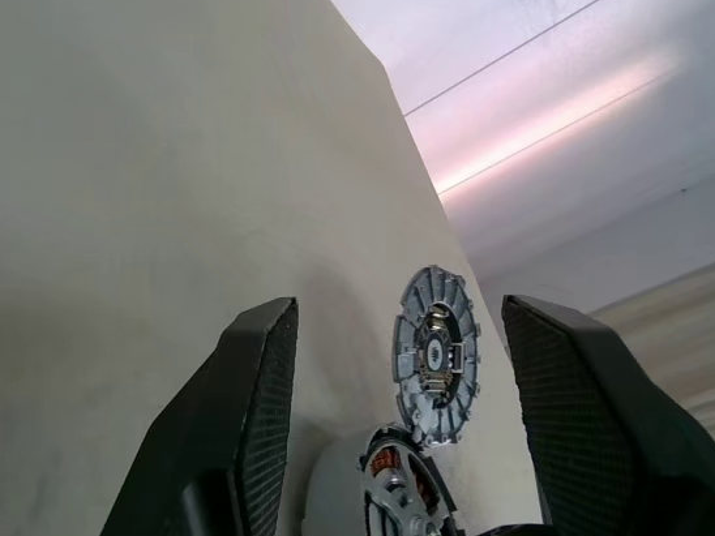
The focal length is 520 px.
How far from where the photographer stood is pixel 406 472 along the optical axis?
0.229 meters

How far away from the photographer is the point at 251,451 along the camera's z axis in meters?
0.066

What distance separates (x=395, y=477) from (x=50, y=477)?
142 mm

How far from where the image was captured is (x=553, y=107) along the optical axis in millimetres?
1090

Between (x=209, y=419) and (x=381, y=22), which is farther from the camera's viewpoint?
(x=381, y=22)

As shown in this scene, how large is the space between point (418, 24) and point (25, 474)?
0.872m

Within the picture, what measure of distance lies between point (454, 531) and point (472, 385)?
8.7cm

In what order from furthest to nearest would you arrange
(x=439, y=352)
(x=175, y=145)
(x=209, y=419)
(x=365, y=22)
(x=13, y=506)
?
(x=365, y=22) > (x=439, y=352) > (x=175, y=145) > (x=13, y=506) > (x=209, y=419)

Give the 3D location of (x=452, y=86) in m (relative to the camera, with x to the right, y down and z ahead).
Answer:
(0.180, -0.345, 0.980)

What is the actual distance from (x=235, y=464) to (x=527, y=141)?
3.990 feet

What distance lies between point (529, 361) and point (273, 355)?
0.046 m

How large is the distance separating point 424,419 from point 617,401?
0.197 meters

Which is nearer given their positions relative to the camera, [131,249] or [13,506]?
[13,506]

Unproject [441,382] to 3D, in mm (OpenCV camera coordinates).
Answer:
(45, 61, 276)

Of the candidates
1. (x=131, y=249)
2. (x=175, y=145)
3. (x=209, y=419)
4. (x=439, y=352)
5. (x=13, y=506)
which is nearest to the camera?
(x=209, y=419)

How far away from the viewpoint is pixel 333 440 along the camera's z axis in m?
0.238

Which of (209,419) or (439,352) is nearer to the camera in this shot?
(209,419)

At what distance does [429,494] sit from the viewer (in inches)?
9.32

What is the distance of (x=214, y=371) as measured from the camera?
0.073 metres

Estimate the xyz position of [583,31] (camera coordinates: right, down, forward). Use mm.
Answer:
(411, -430, 934)

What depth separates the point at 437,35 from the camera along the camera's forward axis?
2.869ft

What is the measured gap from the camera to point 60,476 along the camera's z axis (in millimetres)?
120

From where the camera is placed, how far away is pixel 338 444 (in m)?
0.221
